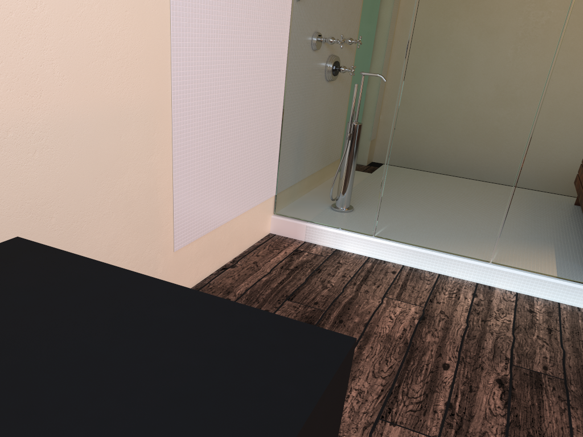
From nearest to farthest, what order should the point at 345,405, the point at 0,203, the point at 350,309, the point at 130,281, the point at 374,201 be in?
the point at 130,281, the point at 0,203, the point at 345,405, the point at 350,309, the point at 374,201

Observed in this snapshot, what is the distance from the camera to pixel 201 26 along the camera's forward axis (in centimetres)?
208

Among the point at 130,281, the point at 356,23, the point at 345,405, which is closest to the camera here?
the point at 130,281

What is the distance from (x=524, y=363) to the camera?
2.19 metres

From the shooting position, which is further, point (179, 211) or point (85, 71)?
point (179, 211)

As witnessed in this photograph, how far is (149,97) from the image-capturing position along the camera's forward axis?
6.22 ft

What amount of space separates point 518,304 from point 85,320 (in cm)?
240

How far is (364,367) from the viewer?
6.83 feet

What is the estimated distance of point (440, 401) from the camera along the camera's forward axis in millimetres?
1928

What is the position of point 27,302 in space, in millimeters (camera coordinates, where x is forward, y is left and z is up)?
(887, 465, -112)

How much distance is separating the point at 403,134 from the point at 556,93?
2.45 ft

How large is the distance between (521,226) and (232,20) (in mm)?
1795

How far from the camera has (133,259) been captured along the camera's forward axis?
6.76ft

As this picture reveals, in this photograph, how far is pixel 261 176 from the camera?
296cm

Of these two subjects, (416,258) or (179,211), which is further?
(416,258)

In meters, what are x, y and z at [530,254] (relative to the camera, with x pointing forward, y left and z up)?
(2.71, -1.29, -0.08)

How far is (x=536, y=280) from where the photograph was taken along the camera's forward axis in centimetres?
273

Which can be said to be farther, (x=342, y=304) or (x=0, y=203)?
(x=342, y=304)

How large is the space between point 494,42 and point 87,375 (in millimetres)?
2410

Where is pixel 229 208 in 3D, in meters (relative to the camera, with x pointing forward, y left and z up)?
(2.69, 0.33, 0.16)

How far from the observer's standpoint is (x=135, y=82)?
1.81m

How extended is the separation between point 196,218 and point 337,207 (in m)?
0.99

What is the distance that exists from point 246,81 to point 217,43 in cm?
33
